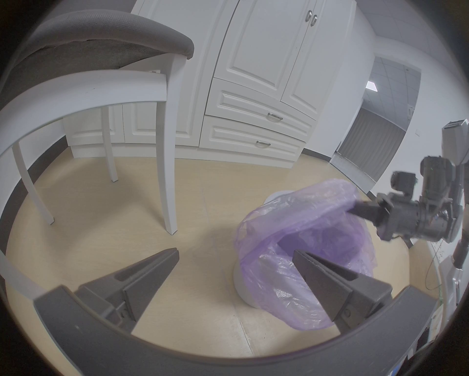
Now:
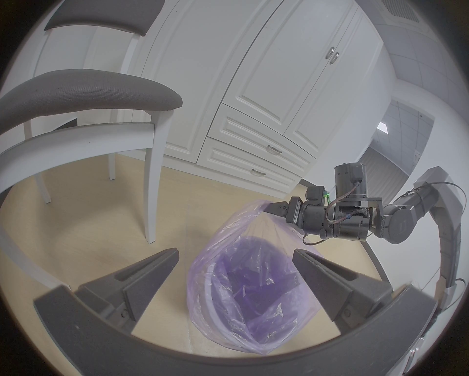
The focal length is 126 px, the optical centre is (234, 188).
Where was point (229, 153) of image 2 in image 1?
[231, 128]
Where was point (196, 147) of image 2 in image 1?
[196, 129]
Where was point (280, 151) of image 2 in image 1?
[280, 118]
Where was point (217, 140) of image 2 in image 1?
[216, 117]
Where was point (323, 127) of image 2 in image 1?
[317, 87]
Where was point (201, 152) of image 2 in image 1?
[202, 133]
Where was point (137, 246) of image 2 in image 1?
[158, 240]
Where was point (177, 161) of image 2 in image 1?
[178, 148]
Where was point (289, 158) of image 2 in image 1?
[290, 123]
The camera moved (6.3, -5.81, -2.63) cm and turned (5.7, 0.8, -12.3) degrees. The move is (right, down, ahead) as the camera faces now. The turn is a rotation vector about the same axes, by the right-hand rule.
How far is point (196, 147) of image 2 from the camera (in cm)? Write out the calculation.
Same point in image 1: (196, 129)
Lens distortion: too large to triangulate
Depth ≈ 65.3 cm
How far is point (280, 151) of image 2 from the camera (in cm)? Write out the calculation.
Same point in image 1: (280, 118)
Lens distortion: too large to triangulate
Depth ≈ 74.4 cm
